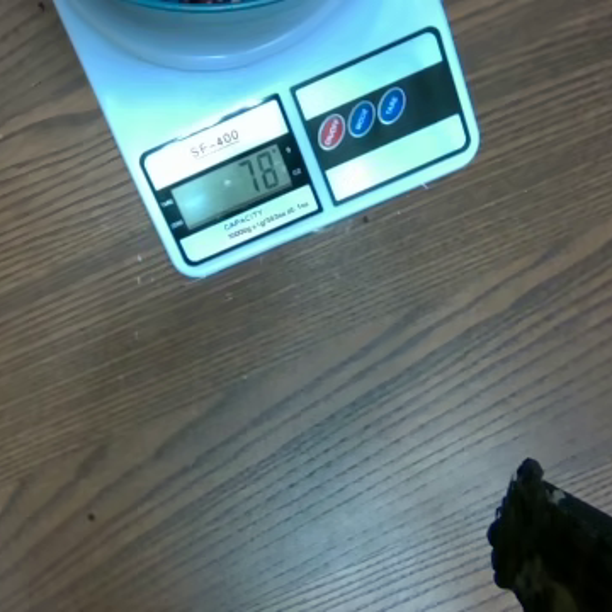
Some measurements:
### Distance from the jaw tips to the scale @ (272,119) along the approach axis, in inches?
~7.3 in

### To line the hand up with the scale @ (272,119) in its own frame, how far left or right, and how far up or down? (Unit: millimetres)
right by 11 mm; up by 39 mm

